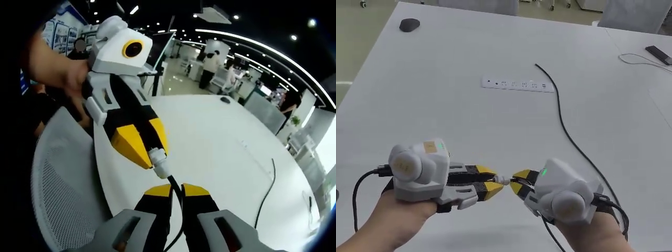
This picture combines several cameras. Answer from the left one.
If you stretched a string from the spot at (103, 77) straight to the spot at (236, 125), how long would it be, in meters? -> 0.692m
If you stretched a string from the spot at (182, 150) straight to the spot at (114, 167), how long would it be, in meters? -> 0.225m
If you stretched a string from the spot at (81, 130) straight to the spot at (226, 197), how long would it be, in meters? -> 0.495m
